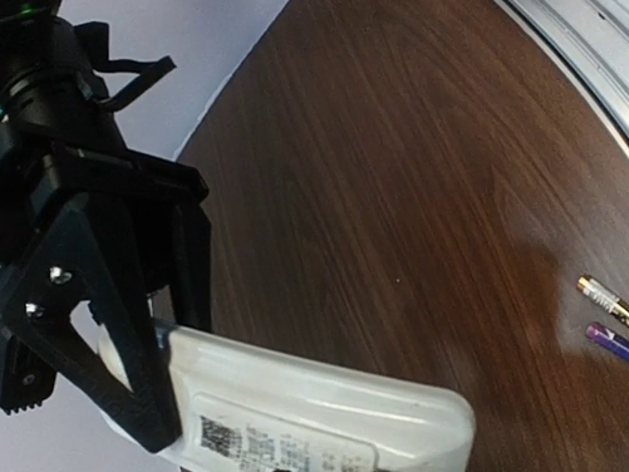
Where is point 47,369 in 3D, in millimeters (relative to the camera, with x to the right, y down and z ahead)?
(-131, 62, 171)

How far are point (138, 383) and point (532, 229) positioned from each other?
0.804ft

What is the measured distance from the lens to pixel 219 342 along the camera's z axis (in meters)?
0.12

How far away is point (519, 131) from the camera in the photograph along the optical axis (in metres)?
0.27

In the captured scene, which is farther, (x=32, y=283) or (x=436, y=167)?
(x=436, y=167)

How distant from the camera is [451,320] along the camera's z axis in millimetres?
288

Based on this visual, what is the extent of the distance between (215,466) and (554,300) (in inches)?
8.69

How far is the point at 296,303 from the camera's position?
420 mm

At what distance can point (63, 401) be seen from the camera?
555 millimetres

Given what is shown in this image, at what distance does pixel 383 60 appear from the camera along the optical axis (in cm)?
37.7

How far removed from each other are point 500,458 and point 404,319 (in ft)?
0.42

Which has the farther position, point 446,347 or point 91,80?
point 446,347

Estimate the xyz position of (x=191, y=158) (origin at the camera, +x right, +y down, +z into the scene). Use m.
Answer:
(-0.204, -0.130, 0.676)

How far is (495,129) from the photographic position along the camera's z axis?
28.2 centimetres

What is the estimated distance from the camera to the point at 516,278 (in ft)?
0.84

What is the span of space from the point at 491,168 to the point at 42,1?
0.29m

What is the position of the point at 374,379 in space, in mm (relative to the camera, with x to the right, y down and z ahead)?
(15, 37, 103)

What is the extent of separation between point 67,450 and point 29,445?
0.06 meters

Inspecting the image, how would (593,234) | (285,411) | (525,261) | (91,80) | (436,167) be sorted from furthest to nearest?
(436,167) → (525,261) → (593,234) → (91,80) → (285,411)

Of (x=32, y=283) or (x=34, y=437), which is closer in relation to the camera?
(x=32, y=283)

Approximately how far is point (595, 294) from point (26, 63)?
0.31m

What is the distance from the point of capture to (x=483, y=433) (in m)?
0.25

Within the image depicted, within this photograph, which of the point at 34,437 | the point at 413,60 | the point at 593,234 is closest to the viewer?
the point at 593,234
